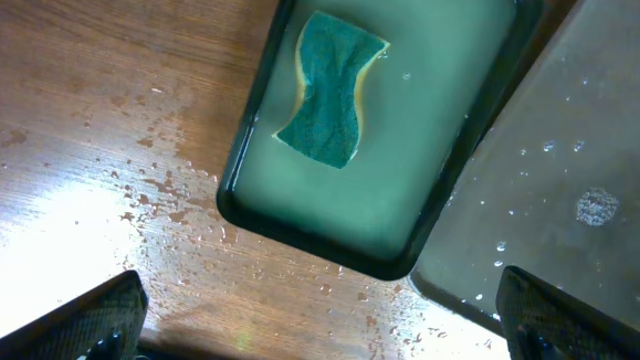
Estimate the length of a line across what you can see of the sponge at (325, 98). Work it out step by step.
True size ≈ 11.2 cm
Edge pixels: (308, 156), (349, 24)
Size in the image = √((349 - 308)² + (156 - 24)²) = 138 px
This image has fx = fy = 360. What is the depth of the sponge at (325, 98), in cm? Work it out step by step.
Distance from the camera = focal length × true size / size in the image = 360 × 11.2 / 138 = 29.2 cm
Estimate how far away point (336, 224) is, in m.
0.353
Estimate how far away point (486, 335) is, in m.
0.374
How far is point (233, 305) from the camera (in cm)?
38.5
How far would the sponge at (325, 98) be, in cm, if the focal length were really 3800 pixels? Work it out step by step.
Distance from the camera = focal length × true size / size in the image = 3800 × 11.2 / 138 = 308.4 cm
